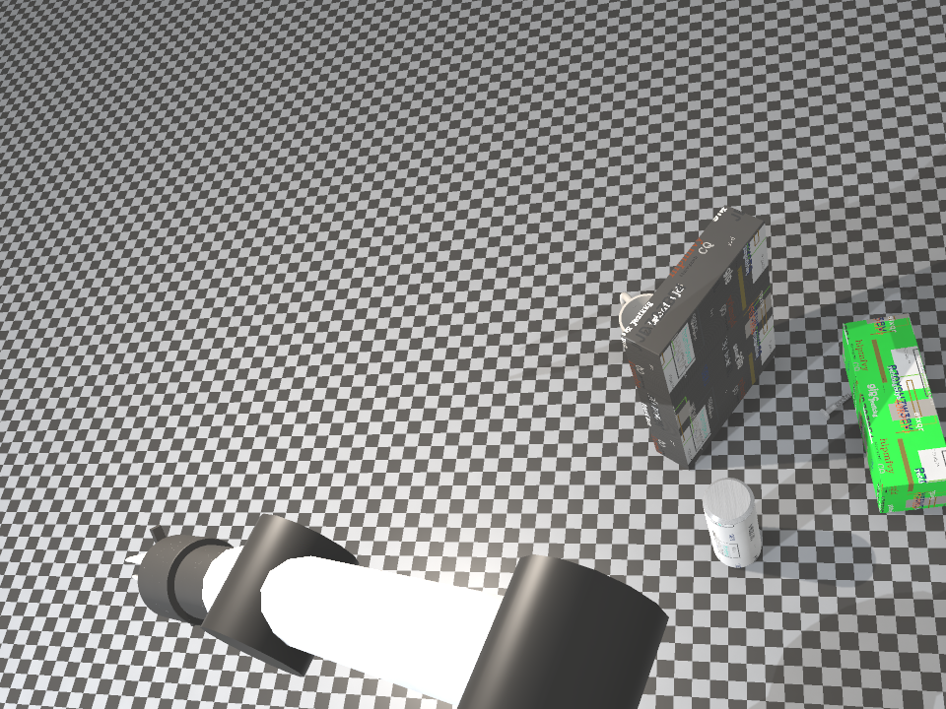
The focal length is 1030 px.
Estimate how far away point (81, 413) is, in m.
1.58
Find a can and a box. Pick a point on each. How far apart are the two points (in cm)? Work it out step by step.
Can: at (732, 522), depth ≈ 105.7 cm
Box: at (704, 336), depth ≈ 109.1 cm
Offset across the image ≈ 19.3 cm
Depth offset = 109.1 − 105.7 = 3.4 cm
Total distance = √(offset across the image² + depth offset²) = √(19.3² + 3.4²) = 19.6 cm
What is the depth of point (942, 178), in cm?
135.8
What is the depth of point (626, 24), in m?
1.69
